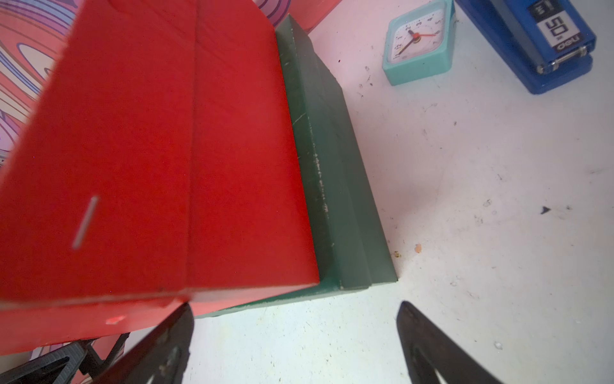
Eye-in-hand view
To get the green shoebox over to the small teal clock, would it have to move closer to the camera or farther from the camera? -> farther
From the gripper, is the green shoebox toward the left or right edge of the image? -> right
The gripper won't move. Which way, right or left in this image, does the small teal clock have to travel to get in line with it? -> left
